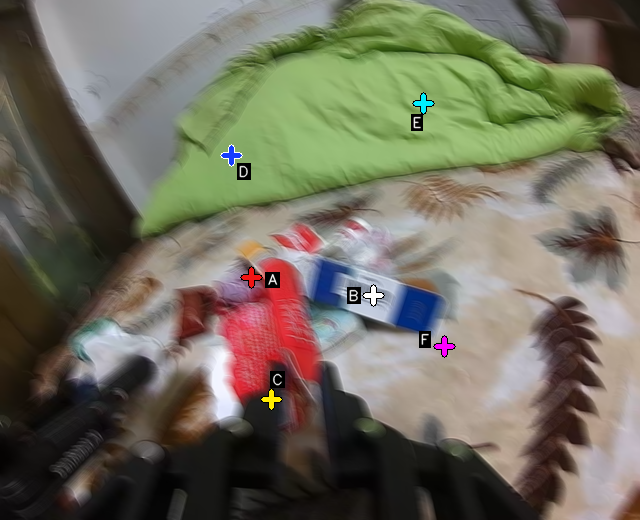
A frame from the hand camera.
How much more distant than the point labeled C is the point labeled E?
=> Something like 41.7 cm.
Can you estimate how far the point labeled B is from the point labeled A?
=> 16.1 cm
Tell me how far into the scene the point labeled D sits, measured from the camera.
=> It's roughly 60.0 cm from the lens.
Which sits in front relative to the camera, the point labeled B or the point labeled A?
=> The point labeled B is closer.
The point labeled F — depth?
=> 19.4 cm or so.
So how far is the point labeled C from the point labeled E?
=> About 60.9 cm.
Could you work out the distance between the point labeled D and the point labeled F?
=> It comes to 58.1 cm.
